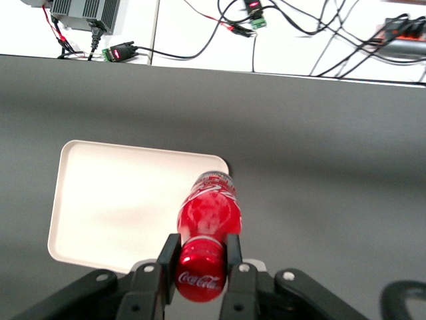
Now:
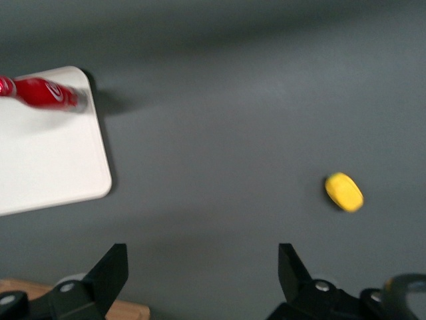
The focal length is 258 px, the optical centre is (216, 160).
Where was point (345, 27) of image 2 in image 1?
out of view
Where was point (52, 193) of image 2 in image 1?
hidden
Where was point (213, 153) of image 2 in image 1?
[332, 287]
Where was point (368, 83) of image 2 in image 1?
out of view
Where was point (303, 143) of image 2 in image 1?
out of view
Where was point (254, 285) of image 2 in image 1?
out of view
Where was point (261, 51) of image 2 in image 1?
[411, 203]
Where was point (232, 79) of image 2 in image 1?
[373, 221]
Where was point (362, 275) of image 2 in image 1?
out of view
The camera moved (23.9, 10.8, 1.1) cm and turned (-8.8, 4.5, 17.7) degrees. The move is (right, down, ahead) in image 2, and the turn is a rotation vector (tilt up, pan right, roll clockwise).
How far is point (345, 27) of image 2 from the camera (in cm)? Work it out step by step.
Match in image 1: out of view, so can't triangulate
Depth by eye ~ 48.7 cm
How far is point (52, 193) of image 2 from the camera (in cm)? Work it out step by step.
Match in image 1: hidden, so can't triangulate
Depth by eye ~ 53.7 cm
